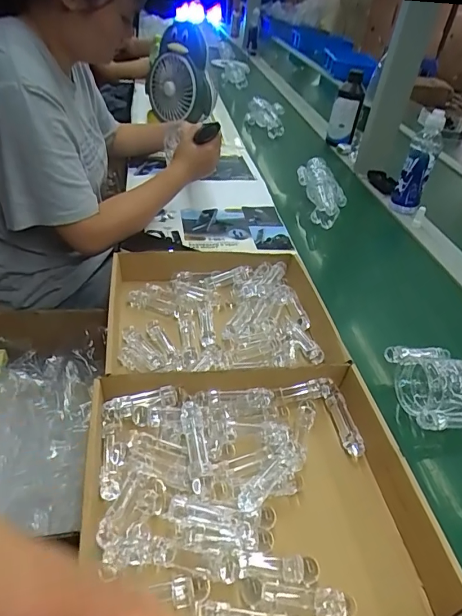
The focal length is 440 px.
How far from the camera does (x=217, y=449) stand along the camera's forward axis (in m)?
0.483

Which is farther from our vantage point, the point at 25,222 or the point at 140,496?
the point at 25,222

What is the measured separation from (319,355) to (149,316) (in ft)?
0.852

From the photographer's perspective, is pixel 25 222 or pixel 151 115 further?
pixel 151 115

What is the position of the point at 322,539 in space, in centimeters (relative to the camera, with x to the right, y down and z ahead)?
(9.0, 22.8, 43.3)

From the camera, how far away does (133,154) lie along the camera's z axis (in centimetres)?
122.4

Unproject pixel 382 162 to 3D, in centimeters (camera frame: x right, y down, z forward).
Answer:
(46.8, -45.1, 136.4)

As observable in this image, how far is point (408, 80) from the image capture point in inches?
46.12

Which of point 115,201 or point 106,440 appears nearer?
point 106,440

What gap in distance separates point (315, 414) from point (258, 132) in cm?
141.6

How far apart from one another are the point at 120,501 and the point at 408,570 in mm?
285

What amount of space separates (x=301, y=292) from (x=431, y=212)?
1048 millimetres

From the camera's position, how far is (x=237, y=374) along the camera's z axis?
20.88 inches

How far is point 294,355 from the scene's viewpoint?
24.30 inches

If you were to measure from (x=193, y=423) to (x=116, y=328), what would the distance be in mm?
191

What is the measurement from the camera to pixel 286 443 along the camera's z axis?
47.3cm

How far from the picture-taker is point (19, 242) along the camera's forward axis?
2.893 ft

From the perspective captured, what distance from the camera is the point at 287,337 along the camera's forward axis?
2.111ft

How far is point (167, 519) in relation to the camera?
42.7cm

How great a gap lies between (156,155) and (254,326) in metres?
0.730

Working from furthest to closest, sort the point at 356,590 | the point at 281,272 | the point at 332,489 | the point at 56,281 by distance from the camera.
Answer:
the point at 56,281 > the point at 281,272 > the point at 332,489 > the point at 356,590

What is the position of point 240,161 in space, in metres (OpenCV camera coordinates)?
(0.027, -0.406, 1.225)

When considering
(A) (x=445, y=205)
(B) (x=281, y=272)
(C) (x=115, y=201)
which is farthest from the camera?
(A) (x=445, y=205)
